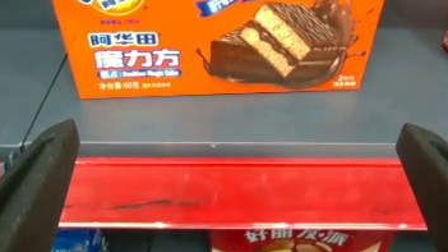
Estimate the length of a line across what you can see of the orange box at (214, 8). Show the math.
Real size ~ 17.5 cm
Edges: (55, 8), (380, 8)
Size in pixels = 380 - 55 = 325 px
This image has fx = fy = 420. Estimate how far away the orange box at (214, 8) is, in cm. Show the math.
Depth = focal length * real size / size in pixels = 420 * 17.5 / 325 = 22.6 cm
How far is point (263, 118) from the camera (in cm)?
24.6
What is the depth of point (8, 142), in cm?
23.9
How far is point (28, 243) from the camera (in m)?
0.09
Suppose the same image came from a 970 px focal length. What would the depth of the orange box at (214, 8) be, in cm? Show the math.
Depth = focal length * real size / size in pixels = 970 * 17.5 / 325 = 52.2 cm
